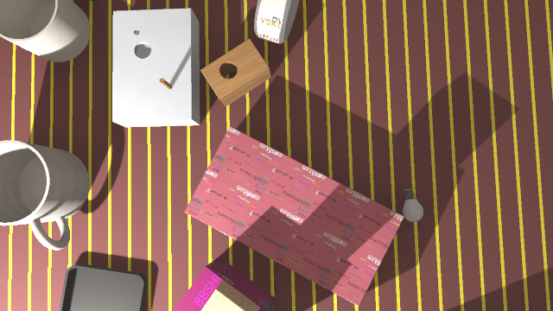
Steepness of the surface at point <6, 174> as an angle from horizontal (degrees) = 90
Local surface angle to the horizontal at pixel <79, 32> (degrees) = 88
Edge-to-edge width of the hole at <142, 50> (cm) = 2
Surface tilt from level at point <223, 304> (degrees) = 32
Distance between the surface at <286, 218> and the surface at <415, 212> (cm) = 15
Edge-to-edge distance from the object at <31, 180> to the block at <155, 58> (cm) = 7
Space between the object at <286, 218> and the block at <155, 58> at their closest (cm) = 4
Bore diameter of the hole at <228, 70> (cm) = 2
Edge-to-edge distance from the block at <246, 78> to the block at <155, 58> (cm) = 1
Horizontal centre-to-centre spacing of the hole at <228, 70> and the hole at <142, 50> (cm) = 10
